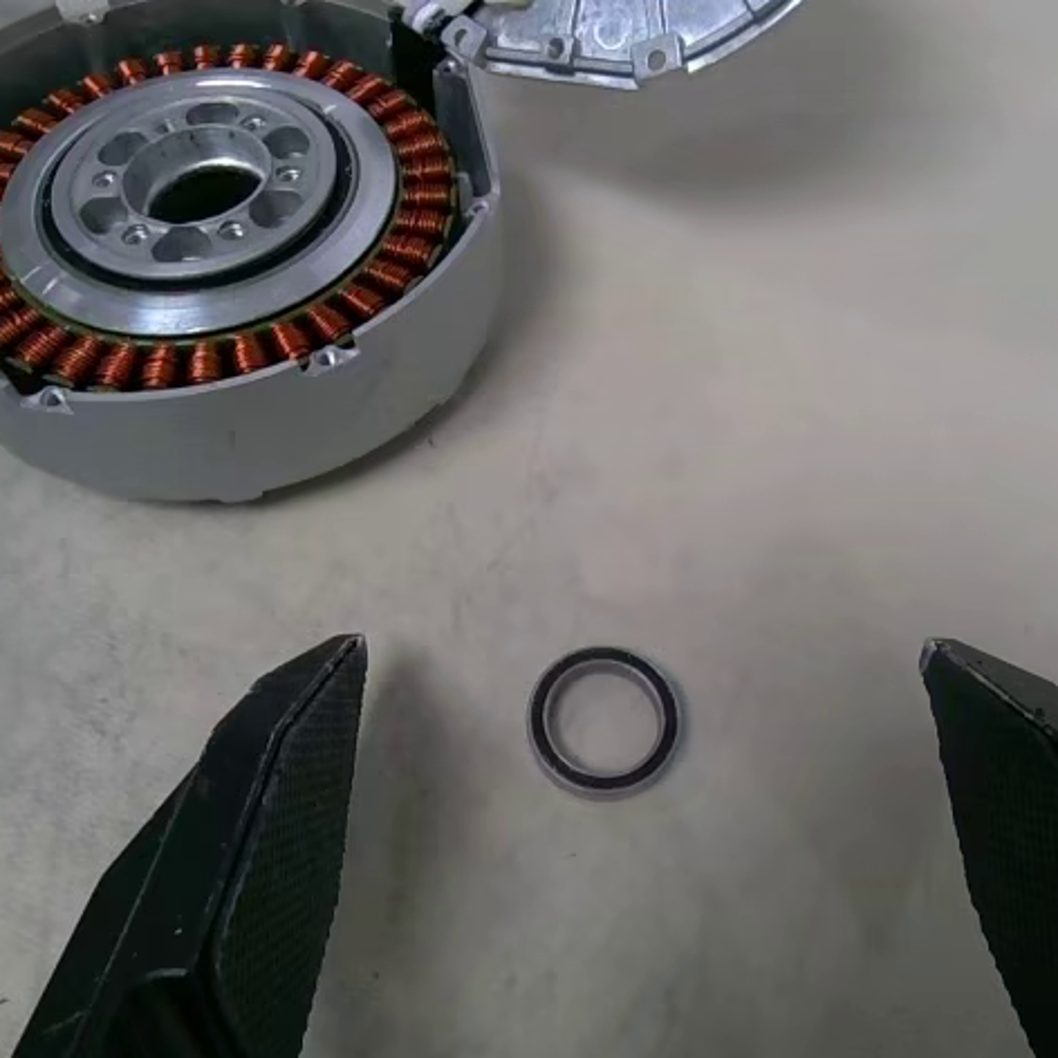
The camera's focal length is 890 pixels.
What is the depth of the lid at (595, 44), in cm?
13.6
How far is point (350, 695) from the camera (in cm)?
9.0
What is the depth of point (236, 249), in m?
0.120
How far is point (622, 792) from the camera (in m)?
0.110
